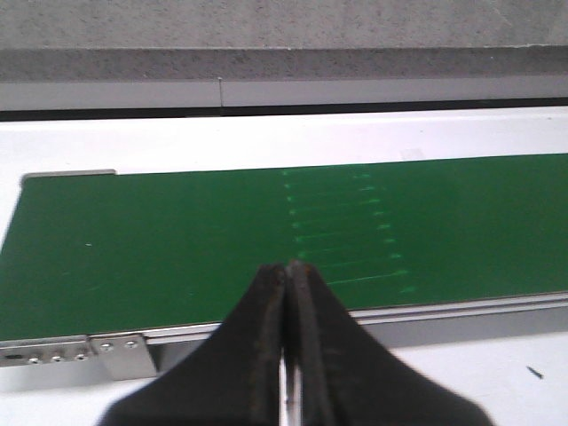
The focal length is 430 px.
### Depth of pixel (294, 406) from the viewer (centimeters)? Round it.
Somewhere near 10 centimeters.

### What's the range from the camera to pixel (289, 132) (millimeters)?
Somewhere near 542 millimeters.

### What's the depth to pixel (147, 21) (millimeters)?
Looks like 510 millimeters.

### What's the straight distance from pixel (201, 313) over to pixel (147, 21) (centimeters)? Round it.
Straight line: 37 centimeters.

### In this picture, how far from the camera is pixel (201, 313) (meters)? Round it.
Its depth is about 0.30 meters.

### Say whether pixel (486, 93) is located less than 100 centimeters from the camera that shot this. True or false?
true

